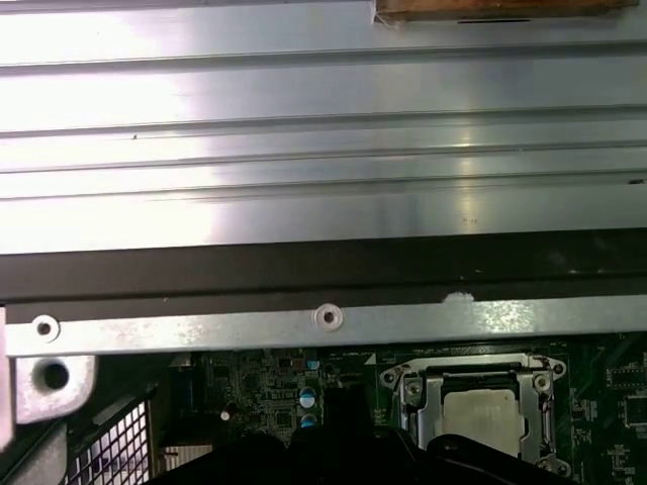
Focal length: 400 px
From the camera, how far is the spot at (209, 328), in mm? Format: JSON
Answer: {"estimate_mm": 70}
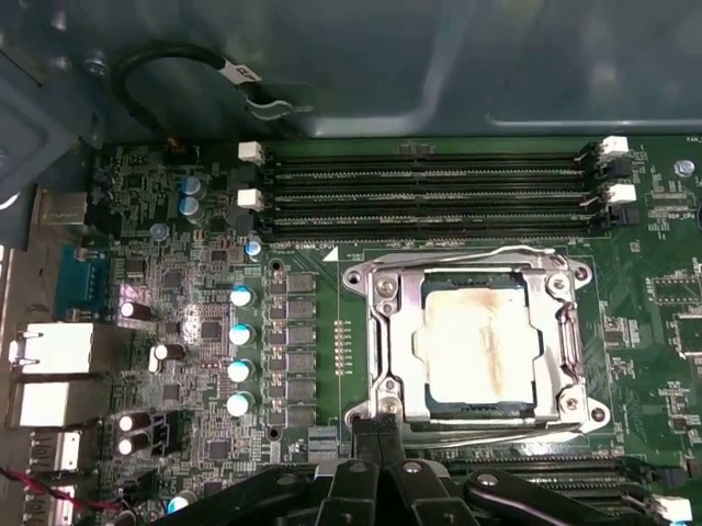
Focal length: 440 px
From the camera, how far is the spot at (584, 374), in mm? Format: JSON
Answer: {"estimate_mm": 166}
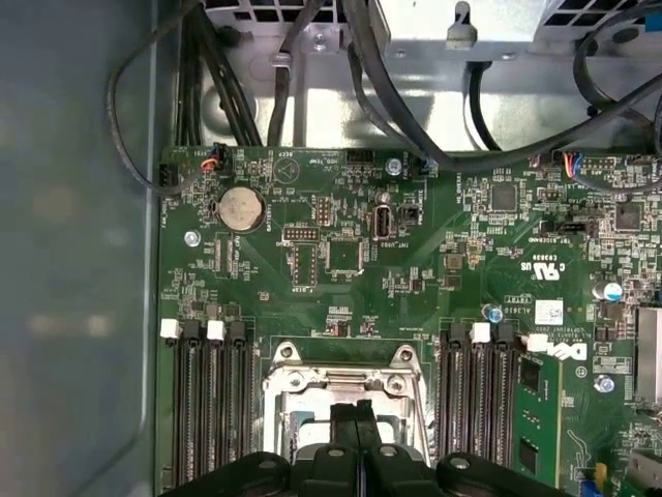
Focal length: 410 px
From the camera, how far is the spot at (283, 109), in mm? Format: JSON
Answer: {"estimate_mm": 207}
